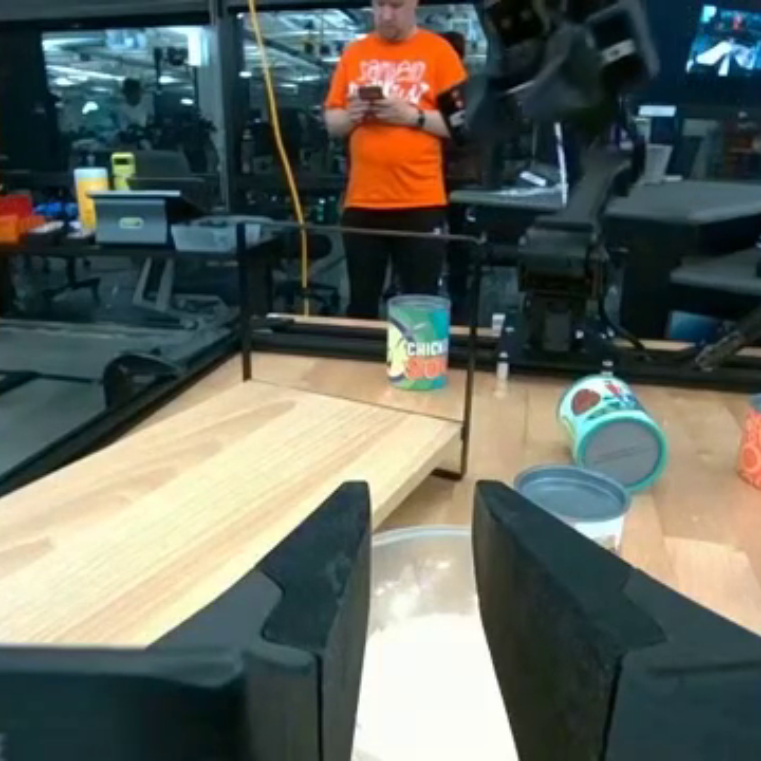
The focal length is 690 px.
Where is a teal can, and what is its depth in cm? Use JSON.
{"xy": [417, 313], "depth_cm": 66.4}
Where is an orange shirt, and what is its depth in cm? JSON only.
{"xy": [413, 66], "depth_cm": 221.2}
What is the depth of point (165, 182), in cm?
215.4
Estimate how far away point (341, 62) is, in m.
2.249
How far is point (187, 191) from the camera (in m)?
2.099
